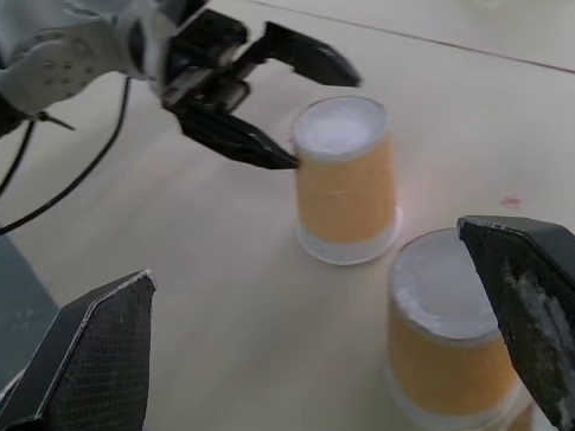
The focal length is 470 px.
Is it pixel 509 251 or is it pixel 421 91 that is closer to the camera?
pixel 509 251

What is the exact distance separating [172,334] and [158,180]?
0.161m

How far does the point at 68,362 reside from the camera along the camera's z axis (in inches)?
2.54

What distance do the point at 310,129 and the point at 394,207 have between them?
3.35 inches

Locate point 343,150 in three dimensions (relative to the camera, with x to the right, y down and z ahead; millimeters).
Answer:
(30, -35, 257)

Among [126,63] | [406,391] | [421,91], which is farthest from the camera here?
[421,91]

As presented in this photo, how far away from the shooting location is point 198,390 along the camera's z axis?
27.5 cm

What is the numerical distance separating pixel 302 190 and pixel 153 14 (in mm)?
134

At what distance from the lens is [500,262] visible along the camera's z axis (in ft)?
0.286

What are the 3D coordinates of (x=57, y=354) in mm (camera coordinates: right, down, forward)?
(-34, 21, 66)

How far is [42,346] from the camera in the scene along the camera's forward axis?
0.069 meters

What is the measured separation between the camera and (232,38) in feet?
0.951

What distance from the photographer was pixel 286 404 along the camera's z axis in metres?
0.260

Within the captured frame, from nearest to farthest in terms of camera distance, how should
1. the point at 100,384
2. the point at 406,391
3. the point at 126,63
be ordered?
the point at 100,384 < the point at 406,391 < the point at 126,63

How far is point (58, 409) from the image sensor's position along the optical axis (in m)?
0.060

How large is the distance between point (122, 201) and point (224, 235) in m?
0.109

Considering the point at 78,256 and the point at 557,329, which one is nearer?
the point at 557,329

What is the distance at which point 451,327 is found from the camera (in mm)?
179

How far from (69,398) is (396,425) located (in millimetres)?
213

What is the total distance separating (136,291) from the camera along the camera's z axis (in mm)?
93

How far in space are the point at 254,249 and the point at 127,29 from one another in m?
0.167

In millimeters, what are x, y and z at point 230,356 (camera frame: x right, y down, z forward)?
(-35, 88, 286)

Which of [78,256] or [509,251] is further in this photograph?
[78,256]
